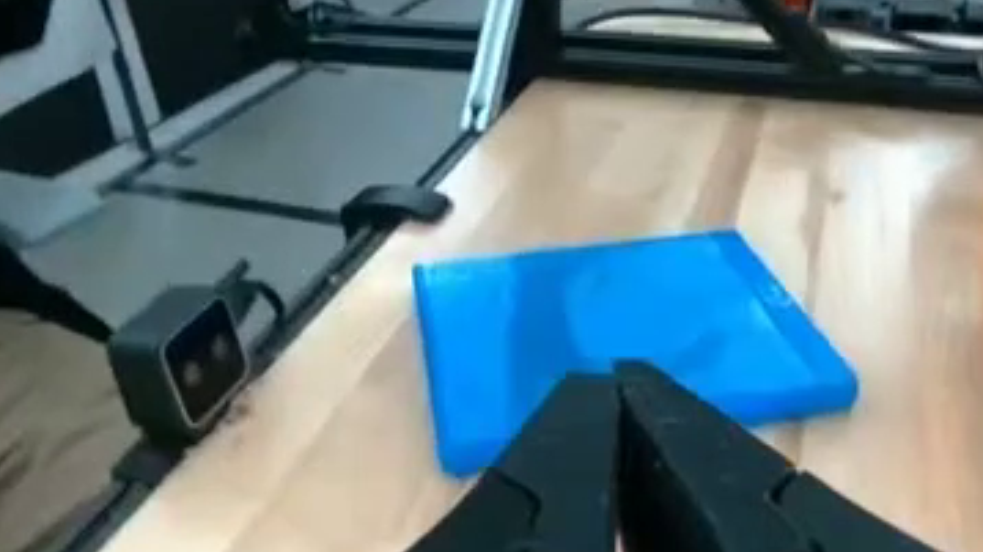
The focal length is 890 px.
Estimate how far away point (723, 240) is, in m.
0.462
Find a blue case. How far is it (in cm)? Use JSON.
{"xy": [676, 303], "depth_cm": 41.6}
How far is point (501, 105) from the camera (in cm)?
64.9
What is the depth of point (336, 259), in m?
0.485
